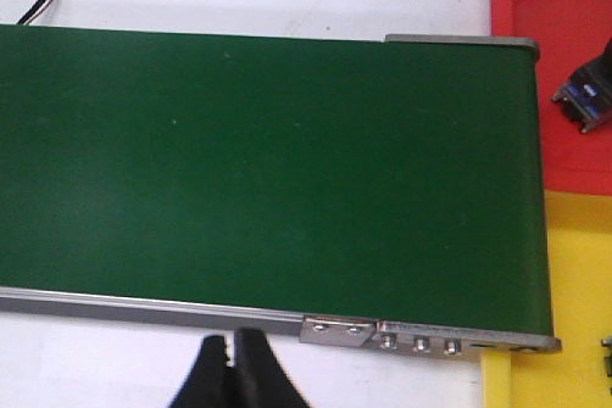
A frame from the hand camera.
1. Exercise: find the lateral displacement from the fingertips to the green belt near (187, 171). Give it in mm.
left 27 mm
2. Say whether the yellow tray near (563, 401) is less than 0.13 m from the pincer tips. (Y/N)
N
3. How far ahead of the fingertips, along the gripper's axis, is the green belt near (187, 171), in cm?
approximately 19.7 cm
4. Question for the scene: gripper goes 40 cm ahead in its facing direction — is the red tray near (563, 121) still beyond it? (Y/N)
N
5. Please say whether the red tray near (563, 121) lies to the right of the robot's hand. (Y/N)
Y
